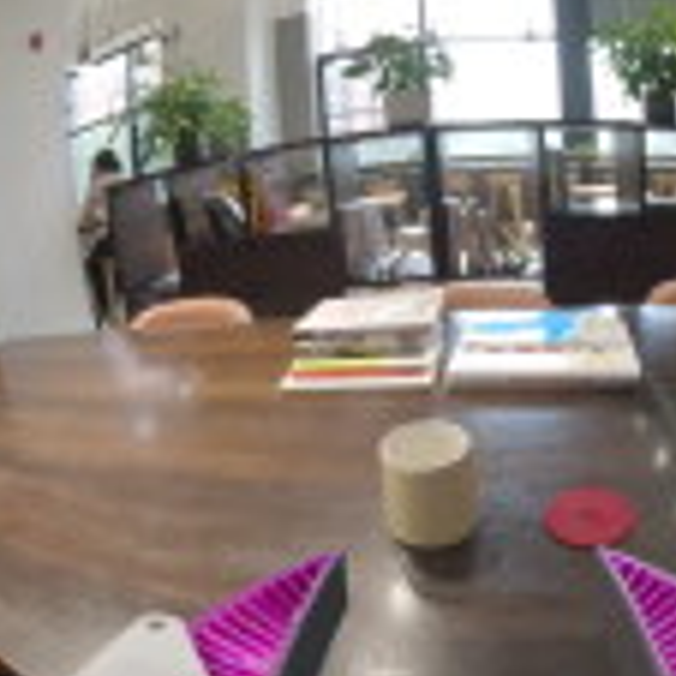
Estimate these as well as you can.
What's the camera depth reading for pixel (x=535, y=571), in centimetres?
39 cm
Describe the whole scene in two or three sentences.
A large brown table with a shiny top fills the foreground, holding a pale vessel, a flat round disc and stacks of reading material. Behind it are chairs, a dark partition with potted greenery along its top, and bright windows. The tips of a magenta gripper poke in at the bottom edge.
From the camera's point of view, how much farther is the dark wooden table at (x=152, y=463) than the pale cup at (x=427, y=487), in centimetres?
26 cm
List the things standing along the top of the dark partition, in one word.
Plants
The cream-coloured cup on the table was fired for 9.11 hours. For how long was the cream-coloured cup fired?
It was fired for 9.11 hours.
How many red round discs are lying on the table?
Just one.
